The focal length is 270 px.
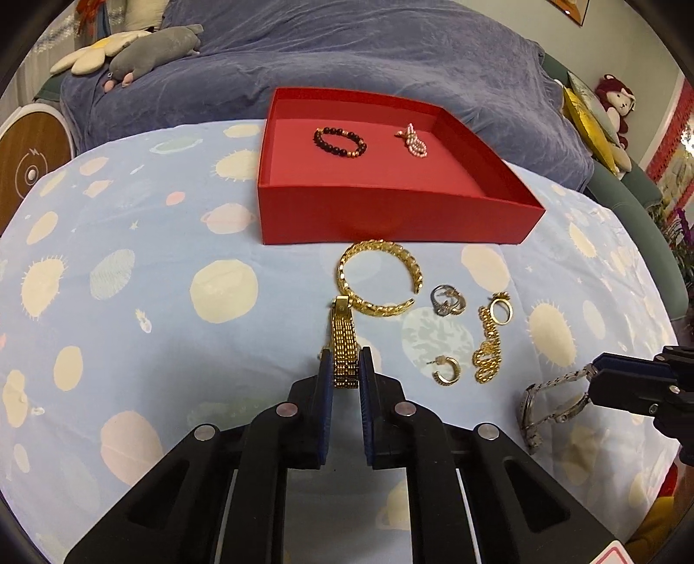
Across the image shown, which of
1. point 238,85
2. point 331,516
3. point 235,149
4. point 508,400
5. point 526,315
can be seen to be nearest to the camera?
point 331,516

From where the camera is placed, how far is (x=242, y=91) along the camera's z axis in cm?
57.3

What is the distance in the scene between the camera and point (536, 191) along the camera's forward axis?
1.039 ft

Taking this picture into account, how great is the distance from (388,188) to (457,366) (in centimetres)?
11.6

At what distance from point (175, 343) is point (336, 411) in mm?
98

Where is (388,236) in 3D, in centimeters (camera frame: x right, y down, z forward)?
(2.9, -4.0, 19.1)

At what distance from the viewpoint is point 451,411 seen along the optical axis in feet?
0.441

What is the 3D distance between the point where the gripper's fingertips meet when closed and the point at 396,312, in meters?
0.050

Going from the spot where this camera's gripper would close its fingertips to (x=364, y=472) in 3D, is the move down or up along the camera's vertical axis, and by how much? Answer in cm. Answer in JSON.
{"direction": "down", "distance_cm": 5.4}

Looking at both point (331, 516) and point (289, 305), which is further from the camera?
point (289, 305)

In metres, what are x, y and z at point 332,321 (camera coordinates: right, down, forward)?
(-0.009, 0.017, 0.153)

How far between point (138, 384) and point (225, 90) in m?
0.816

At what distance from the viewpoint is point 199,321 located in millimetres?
140

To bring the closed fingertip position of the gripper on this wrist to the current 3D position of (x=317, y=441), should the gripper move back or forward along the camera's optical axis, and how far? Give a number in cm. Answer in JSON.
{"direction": "back", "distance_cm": 6.1}

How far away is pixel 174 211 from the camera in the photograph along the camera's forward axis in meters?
0.183

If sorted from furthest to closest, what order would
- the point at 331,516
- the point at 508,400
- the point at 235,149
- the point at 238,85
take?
the point at 238,85, the point at 235,149, the point at 508,400, the point at 331,516

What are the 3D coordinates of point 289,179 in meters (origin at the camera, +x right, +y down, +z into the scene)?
(-0.053, -0.101, 0.223)

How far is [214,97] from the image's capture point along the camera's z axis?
564mm

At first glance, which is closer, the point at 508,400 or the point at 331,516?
the point at 331,516

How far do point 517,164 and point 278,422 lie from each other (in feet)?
3.486

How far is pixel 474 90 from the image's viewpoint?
0.729m

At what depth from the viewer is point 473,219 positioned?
0.617 ft

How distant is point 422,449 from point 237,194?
0.219 metres

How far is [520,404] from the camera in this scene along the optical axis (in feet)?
0.460

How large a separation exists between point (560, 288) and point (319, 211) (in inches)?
9.55

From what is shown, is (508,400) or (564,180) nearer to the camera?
(508,400)

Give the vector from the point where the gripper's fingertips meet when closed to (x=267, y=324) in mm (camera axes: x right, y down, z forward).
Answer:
(-46, -16, 17)
